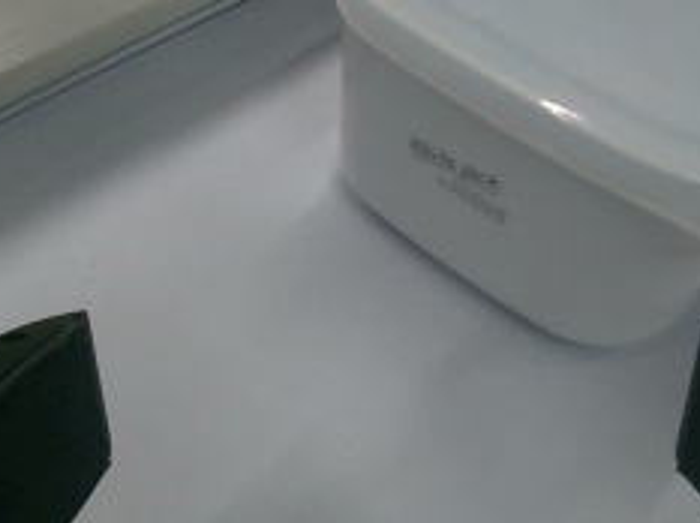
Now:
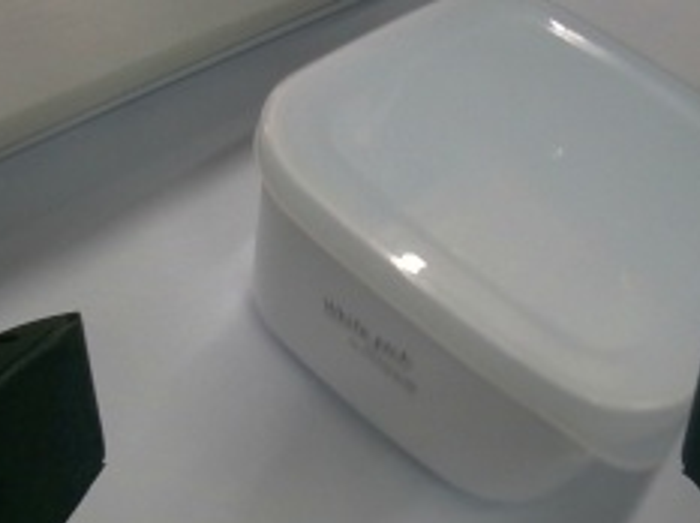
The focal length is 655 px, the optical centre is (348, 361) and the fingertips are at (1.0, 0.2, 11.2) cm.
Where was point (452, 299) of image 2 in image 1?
[537, 92]
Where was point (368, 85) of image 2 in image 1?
out of view
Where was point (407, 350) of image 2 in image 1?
[495, 171]
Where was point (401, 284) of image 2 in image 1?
[484, 86]
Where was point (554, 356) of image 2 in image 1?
[653, 136]
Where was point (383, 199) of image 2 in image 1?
[472, 16]
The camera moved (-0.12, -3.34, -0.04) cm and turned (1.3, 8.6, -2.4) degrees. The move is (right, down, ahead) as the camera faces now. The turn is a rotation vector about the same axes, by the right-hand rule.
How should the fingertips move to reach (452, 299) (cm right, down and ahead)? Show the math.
In image 1: (537, 92)
Lens distortion: small
With the camera's turn undone = (537, 92) rotated by (-1.3, -8.6, 2.4) degrees = (443, 123)
Parallax in y = 123 - 299 = -176 px
Pixels from centre = 123 - 361 = -238 px
Depth = (focal length · move down - pixels from centre · move ahead) / parallax = (655 · (-3.34) - (-238) · (-0.04)) / (-176) = (-2187.7 - 9.52) / (-176) = -2197.22 / (-176) = 12.5 cm
Right of the camera = (x - centre x) · depth / focal length = (452 - 348) · 12.5 / 655 = 2.0 cm
Down from the camera = (y - centre y) · depth / focal length = (299 - 361) · 12.5 / 655 = -1.2 cm
Offset = (right, down, depth) - fingertips = (2.0, -1.2, 12.5) - (1.0, 0.2, 11.2) = (1.0, -1.4, 1.3) cm
If I closed now, would that point be between the fingertips? no
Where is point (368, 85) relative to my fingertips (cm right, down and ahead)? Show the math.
In image 1: out of view, so can't triangulate
Depth ≈ 14.8 cm
Right of the camera = (x - centre x) · depth / focal length = (368 - 348) · 14.8 / 655 = 0.5 cm
Down from the camera = (y - centre y) · depth / focal length = (85 - 361) · 14.8 / 655 = -6.2 cm
Offset = (right, down, depth) - fingertips = (0.5, -6.2, 14.8) - (1.0, 0.2, 11.2) = (-0.5, -6.4, 3.6) cm
If I closed now, would that point be between the fingertips? no
